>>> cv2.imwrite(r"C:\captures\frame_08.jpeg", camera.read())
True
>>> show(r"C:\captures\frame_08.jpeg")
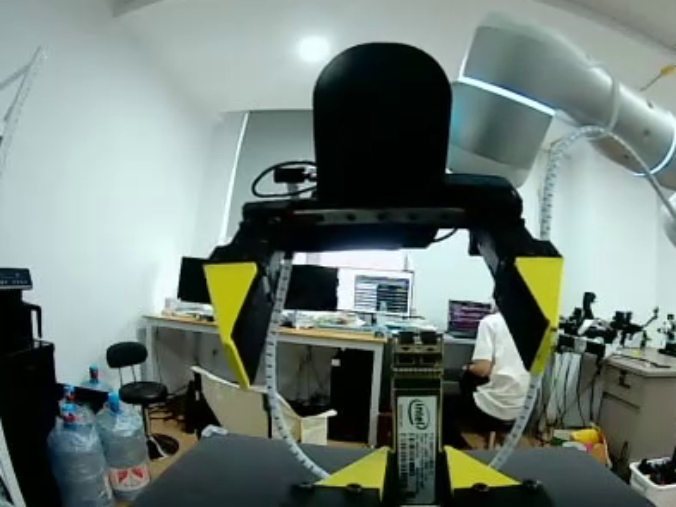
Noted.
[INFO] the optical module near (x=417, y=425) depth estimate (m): 0.1
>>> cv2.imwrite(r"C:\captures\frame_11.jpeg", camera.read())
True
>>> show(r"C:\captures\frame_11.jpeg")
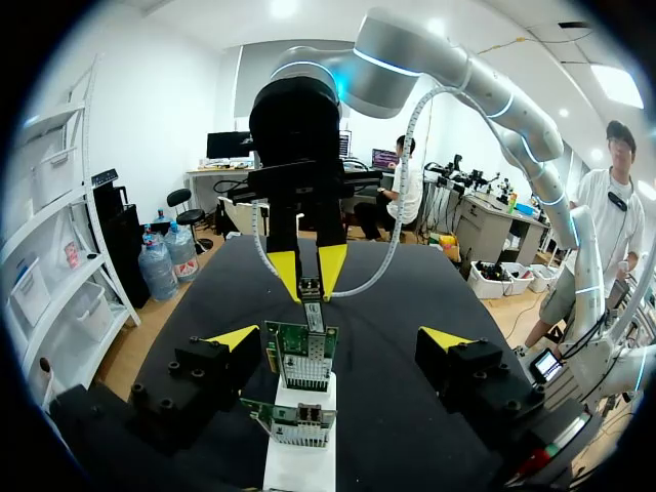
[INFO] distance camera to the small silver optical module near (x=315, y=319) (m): 0.2
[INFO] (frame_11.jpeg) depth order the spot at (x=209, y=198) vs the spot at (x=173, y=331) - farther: spot at (x=209, y=198)
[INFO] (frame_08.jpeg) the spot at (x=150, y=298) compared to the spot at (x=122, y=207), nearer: spot at (x=122, y=207)
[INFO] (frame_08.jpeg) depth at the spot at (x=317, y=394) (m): 2.8
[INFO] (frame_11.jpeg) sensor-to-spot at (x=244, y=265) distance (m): 0.5
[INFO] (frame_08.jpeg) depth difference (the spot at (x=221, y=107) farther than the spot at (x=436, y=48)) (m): 1.1
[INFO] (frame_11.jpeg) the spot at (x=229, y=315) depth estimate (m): 0.4
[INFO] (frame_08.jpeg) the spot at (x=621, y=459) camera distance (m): 1.2
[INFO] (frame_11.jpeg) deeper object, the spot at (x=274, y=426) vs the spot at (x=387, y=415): spot at (x=387, y=415)
